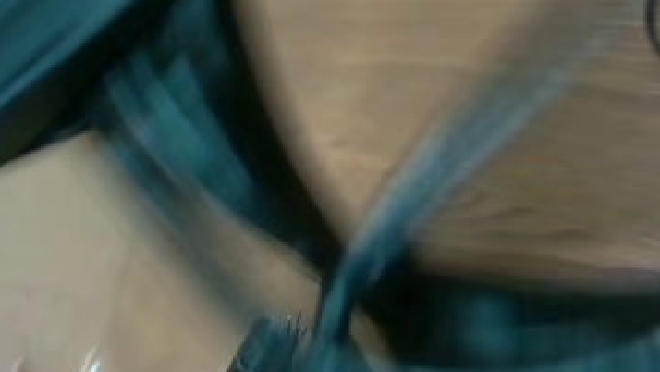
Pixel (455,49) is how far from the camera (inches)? I'd say 19.5 inches.
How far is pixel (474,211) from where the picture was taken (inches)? Depth: 17.7 inches.
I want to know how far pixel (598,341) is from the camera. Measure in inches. 14.2 inches, roughly.
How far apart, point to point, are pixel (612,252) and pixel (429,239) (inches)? Roughly 5.6 inches in a straight line.
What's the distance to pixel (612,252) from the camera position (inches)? It's roughly 14.4 inches from the lens.
